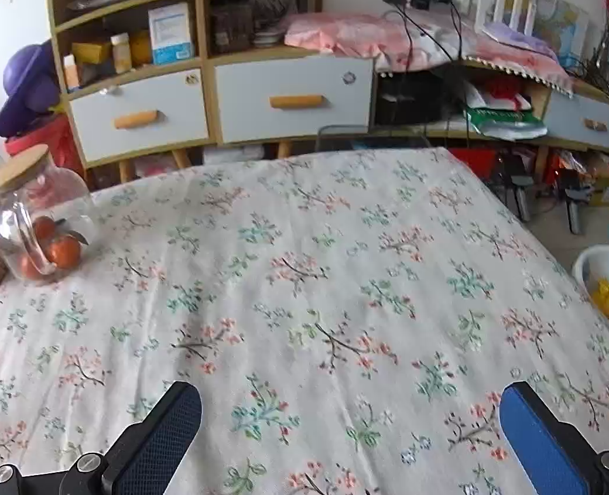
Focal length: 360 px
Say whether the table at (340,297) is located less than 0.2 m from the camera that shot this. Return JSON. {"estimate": false}
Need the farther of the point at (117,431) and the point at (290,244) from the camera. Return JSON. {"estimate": "point at (290,244)"}
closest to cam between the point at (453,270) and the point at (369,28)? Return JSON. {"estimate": "point at (453,270)"}
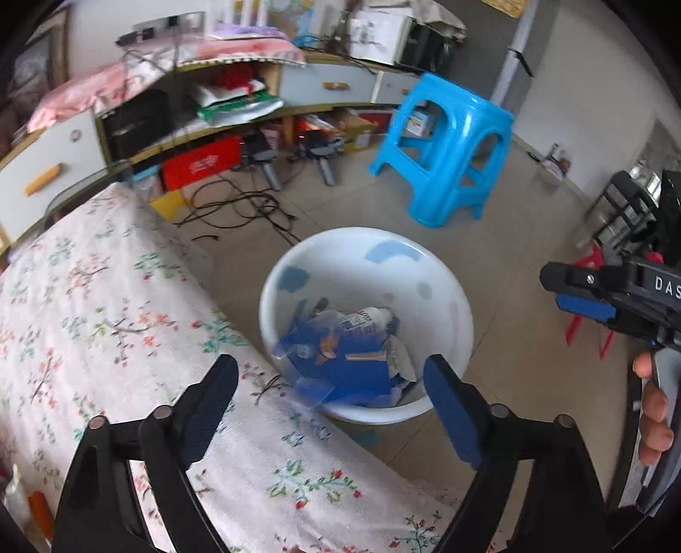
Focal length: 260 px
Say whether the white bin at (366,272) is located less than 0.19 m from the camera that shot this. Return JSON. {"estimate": false}
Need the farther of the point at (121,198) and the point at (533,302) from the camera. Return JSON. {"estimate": "point at (533,302)"}
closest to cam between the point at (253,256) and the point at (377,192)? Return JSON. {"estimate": "point at (253,256)"}
